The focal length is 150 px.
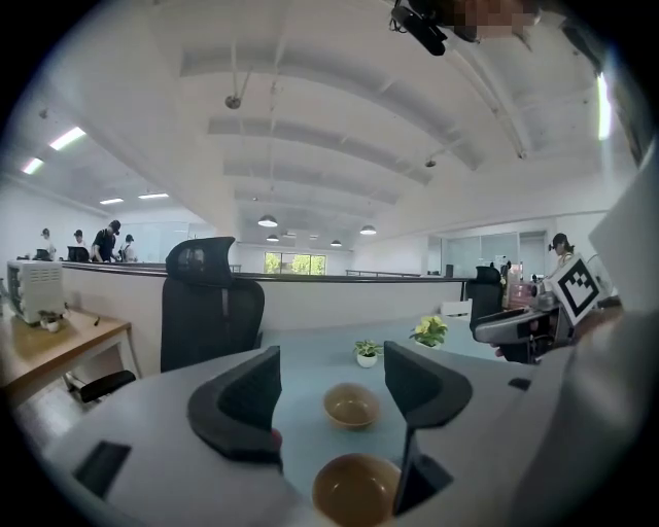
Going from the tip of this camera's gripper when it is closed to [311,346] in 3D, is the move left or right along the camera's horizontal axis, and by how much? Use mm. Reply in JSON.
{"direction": "left", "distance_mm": 87}

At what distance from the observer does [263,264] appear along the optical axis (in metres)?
5.18

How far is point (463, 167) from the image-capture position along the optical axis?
2.65 m

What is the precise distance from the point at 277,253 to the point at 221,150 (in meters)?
3.46

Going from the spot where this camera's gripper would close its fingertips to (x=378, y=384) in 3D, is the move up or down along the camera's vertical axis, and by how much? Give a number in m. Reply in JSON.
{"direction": "down", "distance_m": 0.267}

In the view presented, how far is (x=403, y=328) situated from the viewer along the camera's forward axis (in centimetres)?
75.1

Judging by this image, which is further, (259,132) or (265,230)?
(265,230)

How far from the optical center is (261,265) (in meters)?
5.16

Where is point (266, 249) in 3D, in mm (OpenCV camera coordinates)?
(-2278, -558, 5104)

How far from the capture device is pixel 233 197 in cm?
423.1

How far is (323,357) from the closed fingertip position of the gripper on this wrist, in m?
0.46

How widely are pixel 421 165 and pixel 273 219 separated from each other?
3.97 metres

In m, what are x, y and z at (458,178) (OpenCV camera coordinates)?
(3.151, -2.177, 2.921)

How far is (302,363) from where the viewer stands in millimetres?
437

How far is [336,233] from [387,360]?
5.76 metres

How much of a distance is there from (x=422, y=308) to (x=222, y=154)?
15.502ft

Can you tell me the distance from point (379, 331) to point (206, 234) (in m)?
5.25

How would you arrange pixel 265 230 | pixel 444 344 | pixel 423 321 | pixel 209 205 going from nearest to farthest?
pixel 423 321 < pixel 444 344 < pixel 209 205 < pixel 265 230

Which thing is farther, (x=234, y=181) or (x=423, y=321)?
(x=234, y=181)

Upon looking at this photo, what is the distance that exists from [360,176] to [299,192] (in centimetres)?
190.0

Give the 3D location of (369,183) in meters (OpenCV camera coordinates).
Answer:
(1.056, -2.349, 4.068)

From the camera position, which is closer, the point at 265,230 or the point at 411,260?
the point at 411,260

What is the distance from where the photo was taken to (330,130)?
2.49 metres

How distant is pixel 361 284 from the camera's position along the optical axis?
32.47 inches

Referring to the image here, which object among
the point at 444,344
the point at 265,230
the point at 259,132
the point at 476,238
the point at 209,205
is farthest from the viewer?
the point at 265,230

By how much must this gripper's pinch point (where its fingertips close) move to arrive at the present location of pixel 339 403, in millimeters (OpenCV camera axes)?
(7, 248, 161)

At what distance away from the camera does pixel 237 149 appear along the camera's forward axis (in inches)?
106.76
